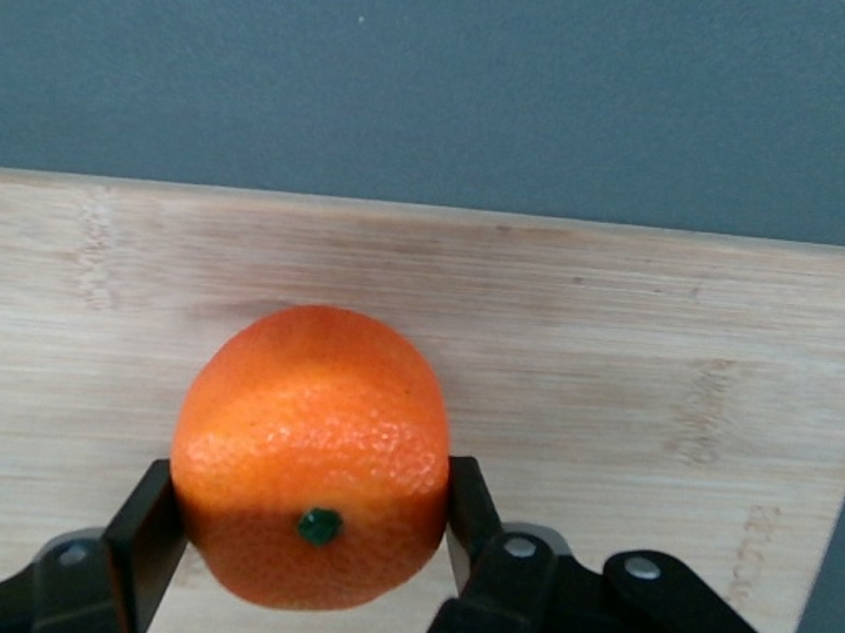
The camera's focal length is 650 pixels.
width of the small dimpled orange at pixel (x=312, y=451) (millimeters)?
60 mm.

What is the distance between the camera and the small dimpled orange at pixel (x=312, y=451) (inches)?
5.1 in.

